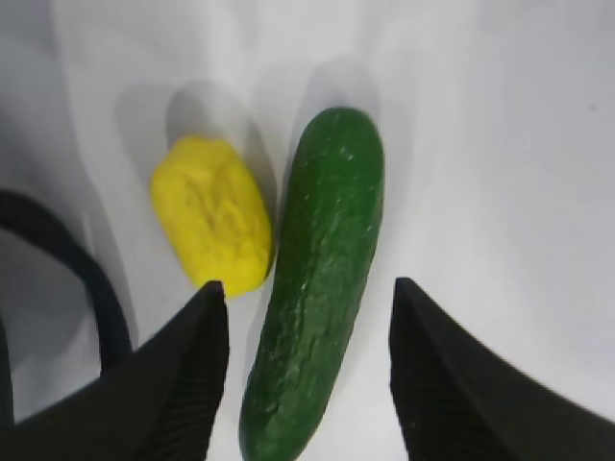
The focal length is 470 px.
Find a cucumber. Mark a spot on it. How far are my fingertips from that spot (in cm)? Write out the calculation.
Where the fingertips would meet: pixel (305, 312), depth ~ 12.1 cm
Cucumber: pixel (318, 287), depth ~ 18.2 cm
Forward = object depth - fingertip depth = 18.2 - 12.1 = 6.1 cm
Right of the fingertips ~ 0.5 cm
Down from the fingertips ~ 0.3 cm
Straight-line distance = sqrt(forward**2 + right**2 + down**2) = sqrt(6.1**2 + 0.5**2 + 0.3**2) = 6.1 cm
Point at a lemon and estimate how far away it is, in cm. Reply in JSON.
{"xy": [212, 217], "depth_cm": 18.5}
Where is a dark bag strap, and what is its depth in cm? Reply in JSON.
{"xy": [92, 279], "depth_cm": 24.0}
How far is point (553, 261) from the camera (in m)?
0.214
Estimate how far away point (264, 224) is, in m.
0.195
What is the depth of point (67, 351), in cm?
25.3
